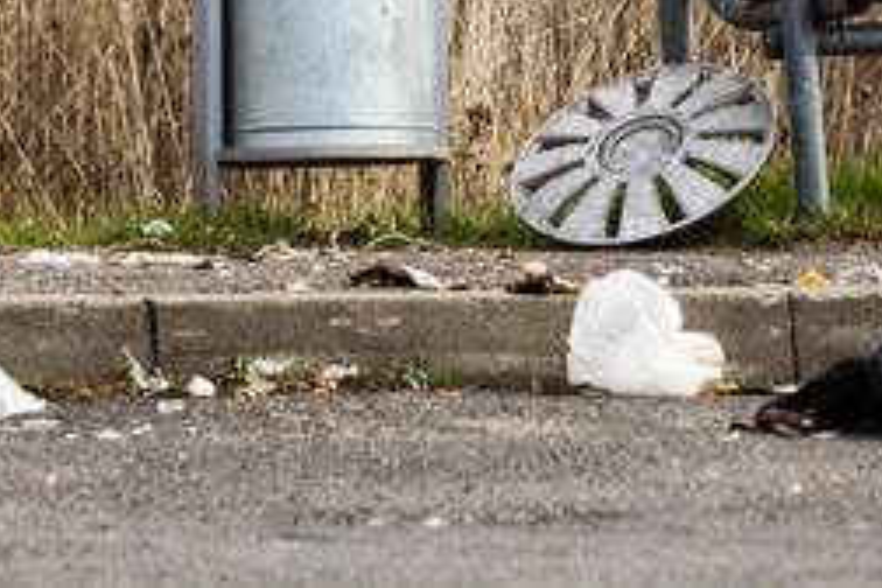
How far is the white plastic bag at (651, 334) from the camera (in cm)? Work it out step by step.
Edges: (565, 353), (724, 353)
Physical size ≈ 26.5 cm
Size in the image = 724 - 565 = 159 px
Focal length ≈ 6510 px
Depth = focal length * physical size / size in the image = 6510 * 26.5 / 159 = 1085.0 cm
